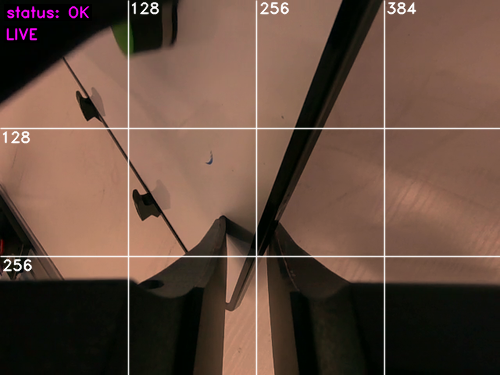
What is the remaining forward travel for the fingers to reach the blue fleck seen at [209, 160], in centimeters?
Still 3.6 cm.
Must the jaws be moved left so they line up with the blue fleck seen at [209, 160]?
yes
